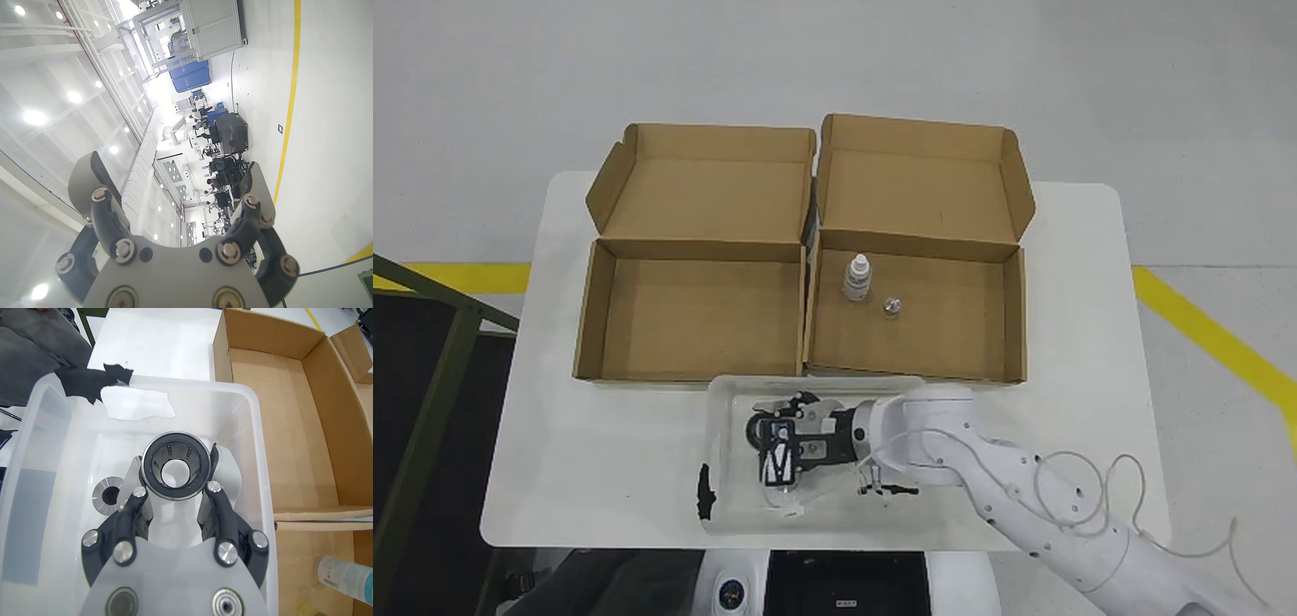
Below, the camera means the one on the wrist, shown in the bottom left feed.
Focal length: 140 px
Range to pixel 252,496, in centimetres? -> Estimated at 11.0 cm.
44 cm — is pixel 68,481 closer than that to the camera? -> Yes.
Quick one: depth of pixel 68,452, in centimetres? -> Roughly 19.1 cm.
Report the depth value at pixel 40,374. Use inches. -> Its depth is about 12.5 in.
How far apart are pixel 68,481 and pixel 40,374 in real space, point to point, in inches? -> Estimated: 13.3 in.
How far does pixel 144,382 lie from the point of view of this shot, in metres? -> About 0.121 m.
